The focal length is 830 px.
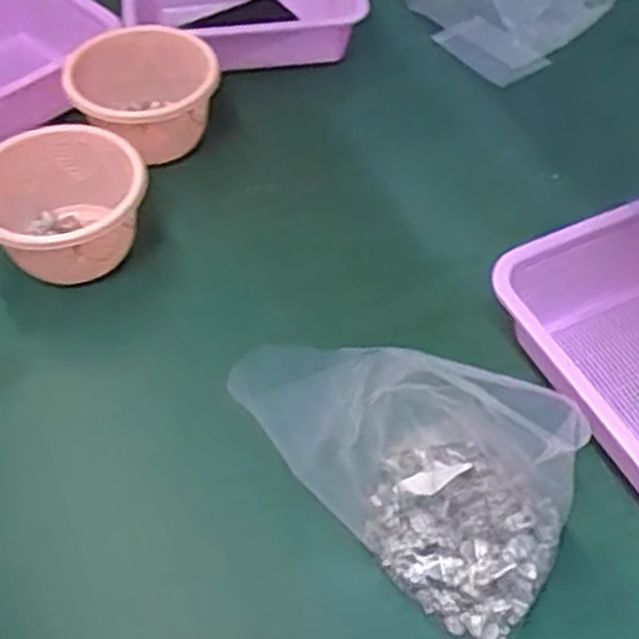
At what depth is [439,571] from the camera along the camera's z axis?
558 mm

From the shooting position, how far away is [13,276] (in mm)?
731

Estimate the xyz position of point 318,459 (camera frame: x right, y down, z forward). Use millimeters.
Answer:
(0, 90, 531)

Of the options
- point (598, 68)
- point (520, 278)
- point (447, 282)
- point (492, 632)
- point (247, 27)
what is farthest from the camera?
point (598, 68)

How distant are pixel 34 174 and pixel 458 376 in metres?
0.463

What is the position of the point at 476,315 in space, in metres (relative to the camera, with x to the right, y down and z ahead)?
(0.140, -0.004, 0.743)

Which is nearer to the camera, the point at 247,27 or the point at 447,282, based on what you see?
the point at 447,282

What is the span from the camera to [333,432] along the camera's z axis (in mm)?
508

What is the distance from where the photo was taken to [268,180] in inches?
31.14

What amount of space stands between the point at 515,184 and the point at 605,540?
0.374m

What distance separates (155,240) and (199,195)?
71 millimetres

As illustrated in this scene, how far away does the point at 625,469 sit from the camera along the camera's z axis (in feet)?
2.003

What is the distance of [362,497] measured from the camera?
0.595 metres

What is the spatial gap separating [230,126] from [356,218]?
0.160m

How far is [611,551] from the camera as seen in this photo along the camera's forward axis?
0.590m

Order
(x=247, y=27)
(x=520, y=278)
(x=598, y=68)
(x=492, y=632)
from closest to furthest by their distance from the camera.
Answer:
(x=492, y=632)
(x=520, y=278)
(x=247, y=27)
(x=598, y=68)

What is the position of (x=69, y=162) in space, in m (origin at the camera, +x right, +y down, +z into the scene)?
(-0.224, -0.141, 0.746)

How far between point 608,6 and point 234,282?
601 mm

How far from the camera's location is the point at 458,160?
0.840 metres

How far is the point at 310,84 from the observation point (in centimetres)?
90.3

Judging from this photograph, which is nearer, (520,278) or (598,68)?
(520,278)

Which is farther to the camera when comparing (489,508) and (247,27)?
(247,27)

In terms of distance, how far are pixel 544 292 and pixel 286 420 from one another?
313mm
